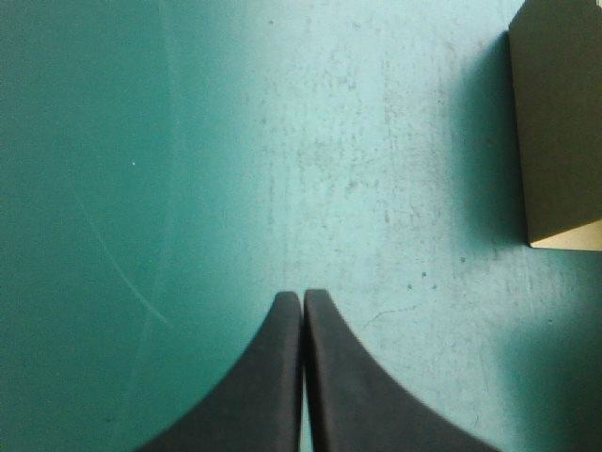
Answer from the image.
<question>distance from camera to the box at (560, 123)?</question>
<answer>Estimated at 29.9 centimeters.</answer>
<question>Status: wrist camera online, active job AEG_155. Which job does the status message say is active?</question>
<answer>The active job is AEG_155.</answer>
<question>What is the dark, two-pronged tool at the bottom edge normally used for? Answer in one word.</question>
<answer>Gripping</answer>
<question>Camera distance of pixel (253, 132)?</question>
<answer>I'd estimate 33.0 centimeters.</answer>
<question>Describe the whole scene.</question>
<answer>The camera looks at a worn teal-green surface that fills most of the view. A plain olive-brown, box-like object is partly visible at the upper right. Two dark, tapering gripper fingers reach in from the bottom edge.</answer>
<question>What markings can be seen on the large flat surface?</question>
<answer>It has small dark specks and thin scratch-like lines.</answer>
